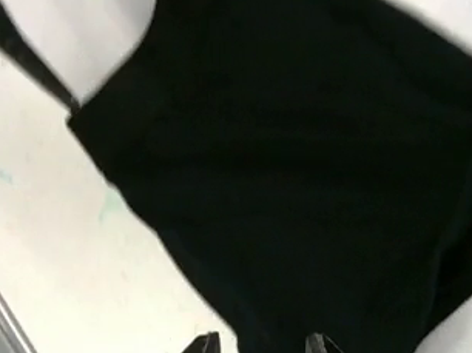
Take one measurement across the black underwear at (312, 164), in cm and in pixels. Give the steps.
True span ≈ 21.1 cm
Edges: (155, 7), (456, 308)
Span in the image = √((456 − 155)² + (308 − 7)²) = 426 px
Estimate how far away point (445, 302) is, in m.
0.257
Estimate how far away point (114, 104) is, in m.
0.340
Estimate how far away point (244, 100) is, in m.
0.296
